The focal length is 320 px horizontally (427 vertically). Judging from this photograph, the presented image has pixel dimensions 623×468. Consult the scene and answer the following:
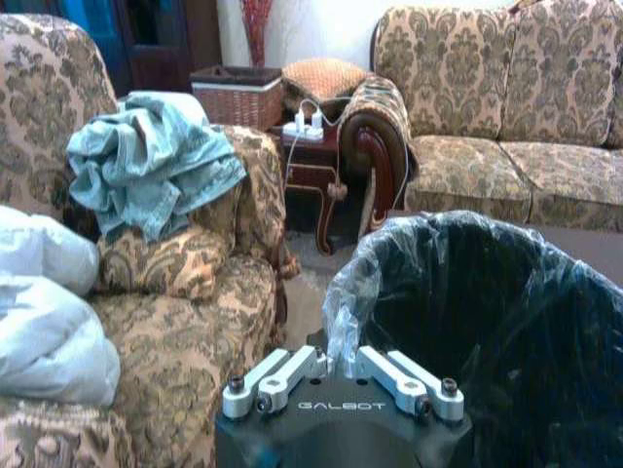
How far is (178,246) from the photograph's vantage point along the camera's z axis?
0.878 meters

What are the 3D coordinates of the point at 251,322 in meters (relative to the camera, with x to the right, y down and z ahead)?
(-0.167, 0.168, 0.823)

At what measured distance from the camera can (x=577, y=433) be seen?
22.8 centimetres

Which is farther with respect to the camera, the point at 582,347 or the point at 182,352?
the point at 182,352

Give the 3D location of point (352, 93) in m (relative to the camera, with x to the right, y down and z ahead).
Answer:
(0.217, -0.624, 1.844)

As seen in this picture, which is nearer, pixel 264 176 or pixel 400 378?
pixel 400 378

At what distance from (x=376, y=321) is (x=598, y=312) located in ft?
0.500

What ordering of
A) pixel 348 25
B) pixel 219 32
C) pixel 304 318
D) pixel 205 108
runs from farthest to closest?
1. pixel 219 32
2. pixel 348 25
3. pixel 205 108
4. pixel 304 318

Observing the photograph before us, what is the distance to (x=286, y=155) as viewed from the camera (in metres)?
1.590

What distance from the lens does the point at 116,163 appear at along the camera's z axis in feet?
2.781

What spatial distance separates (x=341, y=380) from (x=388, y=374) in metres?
0.022

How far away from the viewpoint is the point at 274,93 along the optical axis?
1673 millimetres

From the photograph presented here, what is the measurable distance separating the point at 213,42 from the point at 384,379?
243.5cm

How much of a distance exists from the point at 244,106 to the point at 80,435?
1361 millimetres

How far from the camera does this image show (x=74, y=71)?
3.272 ft

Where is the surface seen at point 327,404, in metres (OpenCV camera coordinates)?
(0.005, 0.050, 0.126)

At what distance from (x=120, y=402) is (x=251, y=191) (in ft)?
1.764

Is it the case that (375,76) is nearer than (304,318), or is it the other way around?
(304,318)

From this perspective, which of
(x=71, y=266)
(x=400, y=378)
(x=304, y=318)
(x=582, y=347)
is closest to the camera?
(x=400, y=378)

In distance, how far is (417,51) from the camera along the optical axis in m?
1.784

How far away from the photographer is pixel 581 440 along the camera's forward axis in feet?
0.742

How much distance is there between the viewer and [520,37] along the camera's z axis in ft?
5.559

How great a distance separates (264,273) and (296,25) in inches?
65.25
